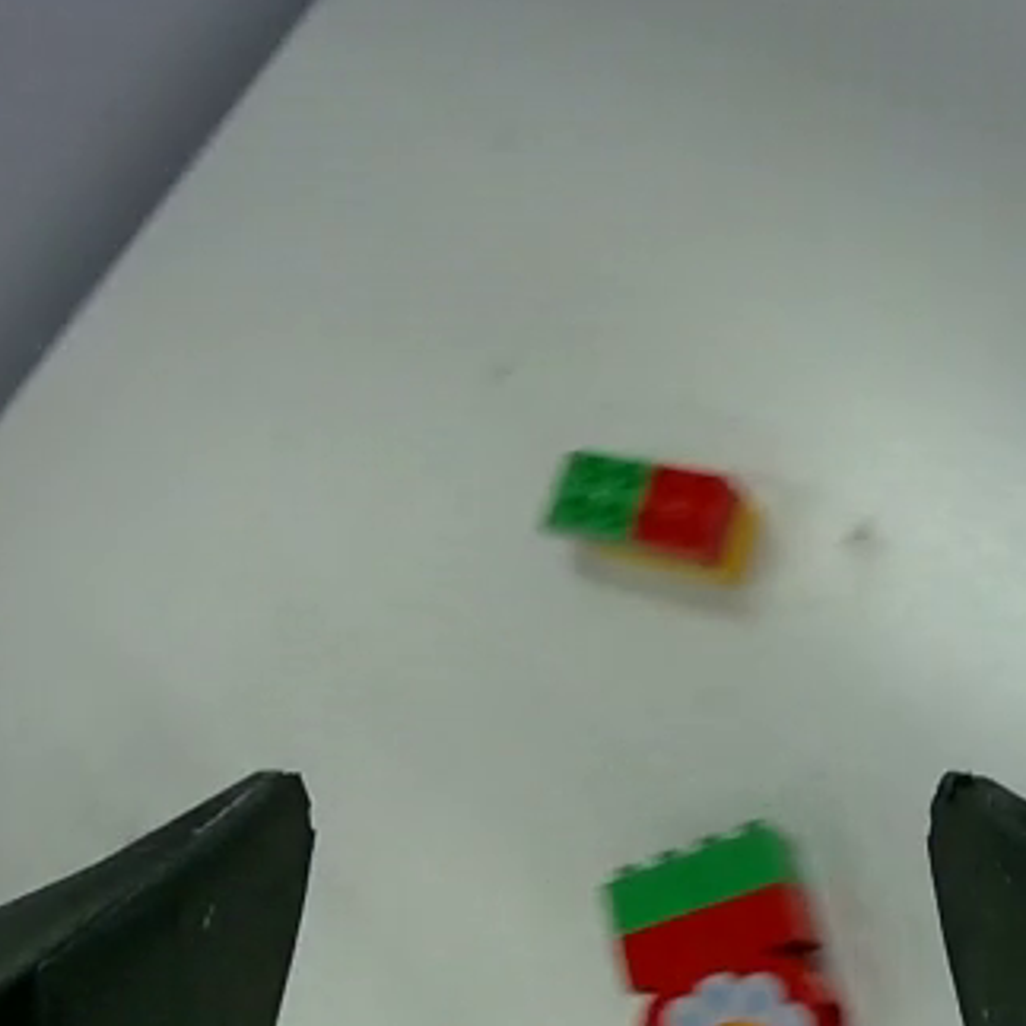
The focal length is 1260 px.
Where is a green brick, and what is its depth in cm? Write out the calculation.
Position in the image: (748, 859)
Edge pixels: (610, 905), (784, 846)
Apparent span = √((784 − 610)² + (905 − 846)²) = 184 px
Real span ≈ 6.4 cm
Depth = focal length × real span / apparent span = 1260 × 6.4 / 184 = 43.8 cm
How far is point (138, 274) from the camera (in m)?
0.707
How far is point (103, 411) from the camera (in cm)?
68.2
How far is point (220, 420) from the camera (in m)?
0.637
